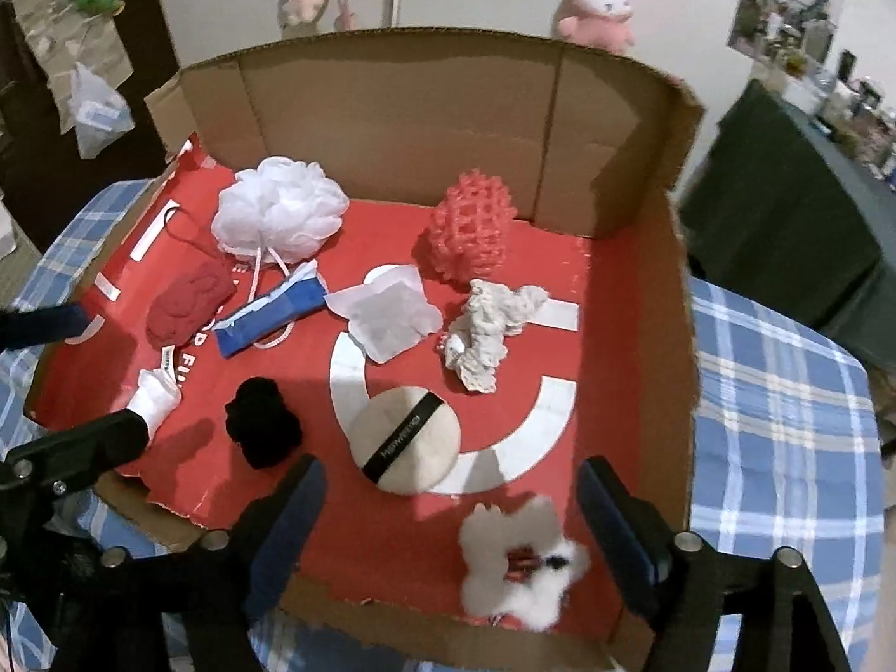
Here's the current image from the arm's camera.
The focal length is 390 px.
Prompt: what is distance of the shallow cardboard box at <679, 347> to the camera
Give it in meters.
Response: About 0.144 meters

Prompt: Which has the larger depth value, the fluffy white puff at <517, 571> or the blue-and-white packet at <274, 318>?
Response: The blue-and-white packet

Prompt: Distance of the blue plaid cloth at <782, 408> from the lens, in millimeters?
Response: About 201 millimeters

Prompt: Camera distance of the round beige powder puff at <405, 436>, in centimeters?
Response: About 18.4 centimeters

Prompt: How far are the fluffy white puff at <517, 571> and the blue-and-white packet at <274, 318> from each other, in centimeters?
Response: About 18.9 centimeters

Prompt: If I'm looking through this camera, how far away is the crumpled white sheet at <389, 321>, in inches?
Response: About 8.5 inches

